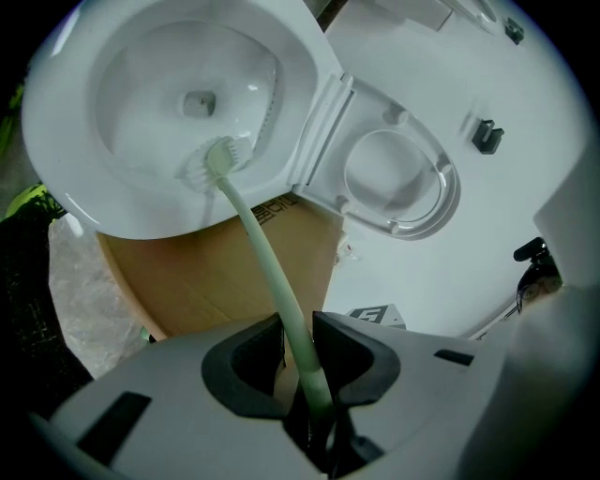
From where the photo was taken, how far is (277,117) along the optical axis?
293mm

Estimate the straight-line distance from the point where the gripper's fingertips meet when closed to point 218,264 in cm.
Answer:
18.9

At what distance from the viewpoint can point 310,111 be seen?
0.873ft

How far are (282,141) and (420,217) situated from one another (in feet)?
1.661

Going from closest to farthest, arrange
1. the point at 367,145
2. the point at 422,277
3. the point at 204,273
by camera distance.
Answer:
the point at 204,273 → the point at 367,145 → the point at 422,277

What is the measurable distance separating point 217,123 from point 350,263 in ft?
2.763

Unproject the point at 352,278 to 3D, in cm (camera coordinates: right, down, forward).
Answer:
(32.4, 22.5, 83.3)

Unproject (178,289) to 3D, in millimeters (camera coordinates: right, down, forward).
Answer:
(-182, 70, 170)

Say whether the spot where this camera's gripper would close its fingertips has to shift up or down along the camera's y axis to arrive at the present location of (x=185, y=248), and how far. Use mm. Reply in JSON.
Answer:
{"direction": "up", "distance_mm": 42}

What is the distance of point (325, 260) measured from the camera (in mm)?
362

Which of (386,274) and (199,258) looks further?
(386,274)

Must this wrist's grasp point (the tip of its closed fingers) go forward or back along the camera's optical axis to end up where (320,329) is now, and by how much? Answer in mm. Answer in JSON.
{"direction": "back", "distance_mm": 22}

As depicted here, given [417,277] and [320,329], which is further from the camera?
[417,277]

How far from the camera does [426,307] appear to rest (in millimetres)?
790

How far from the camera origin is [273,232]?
33.7 cm

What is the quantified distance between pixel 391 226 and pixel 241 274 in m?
0.487

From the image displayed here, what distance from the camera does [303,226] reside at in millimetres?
413

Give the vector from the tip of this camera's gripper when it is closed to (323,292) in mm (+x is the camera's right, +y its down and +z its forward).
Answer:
(44, 53, 182)

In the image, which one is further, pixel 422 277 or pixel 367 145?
pixel 422 277

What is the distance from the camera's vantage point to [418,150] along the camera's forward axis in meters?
0.308

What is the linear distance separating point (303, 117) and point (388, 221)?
1.357ft

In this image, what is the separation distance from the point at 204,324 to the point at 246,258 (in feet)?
0.438

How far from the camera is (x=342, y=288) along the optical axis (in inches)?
34.78

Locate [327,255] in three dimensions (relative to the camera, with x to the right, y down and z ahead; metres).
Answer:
(0.076, 0.035, 0.378)

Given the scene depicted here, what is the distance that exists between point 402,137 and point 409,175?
143 mm

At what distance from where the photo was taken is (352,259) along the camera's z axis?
76.9 cm

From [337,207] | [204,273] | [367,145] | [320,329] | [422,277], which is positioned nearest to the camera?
[320,329]
